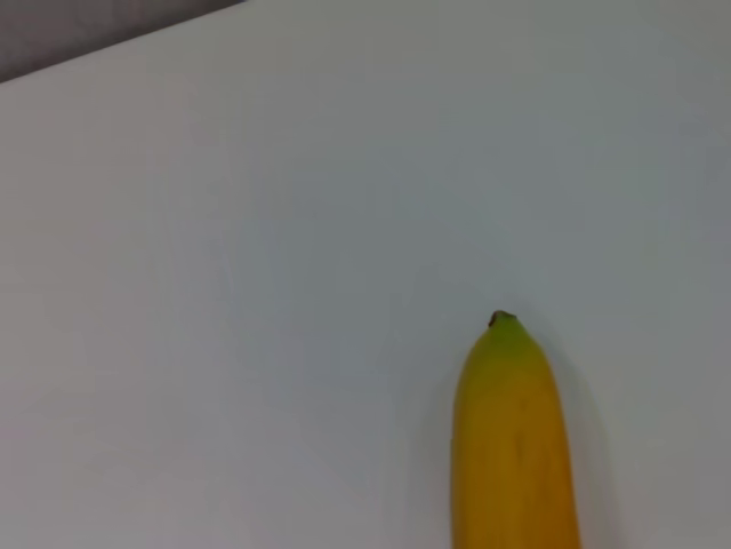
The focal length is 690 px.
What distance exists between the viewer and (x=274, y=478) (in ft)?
0.938

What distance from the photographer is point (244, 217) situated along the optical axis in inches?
13.22

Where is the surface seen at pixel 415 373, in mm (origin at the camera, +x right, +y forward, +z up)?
(24, 293, -40)

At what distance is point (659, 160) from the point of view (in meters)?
0.312

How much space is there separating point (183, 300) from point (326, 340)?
0.237ft

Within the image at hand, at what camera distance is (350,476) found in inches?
11.08

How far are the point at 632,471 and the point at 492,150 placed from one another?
0.152m

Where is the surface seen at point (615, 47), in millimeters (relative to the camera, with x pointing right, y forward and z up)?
(124, 340, 111)

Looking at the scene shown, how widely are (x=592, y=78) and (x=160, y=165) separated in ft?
0.710

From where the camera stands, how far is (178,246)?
33.6cm

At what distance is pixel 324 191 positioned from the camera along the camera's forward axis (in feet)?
1.096

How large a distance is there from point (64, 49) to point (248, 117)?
0.133 metres

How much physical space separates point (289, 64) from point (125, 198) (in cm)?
10.9

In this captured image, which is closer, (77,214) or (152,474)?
(152,474)

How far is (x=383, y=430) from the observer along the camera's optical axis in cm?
28.6

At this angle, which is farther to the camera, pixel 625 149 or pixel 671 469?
pixel 625 149

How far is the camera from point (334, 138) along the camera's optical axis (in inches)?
13.57

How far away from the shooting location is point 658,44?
1.105 ft

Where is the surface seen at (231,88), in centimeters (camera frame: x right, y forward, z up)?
(-6.6, 36.7, 9.9)

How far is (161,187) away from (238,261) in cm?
6.1
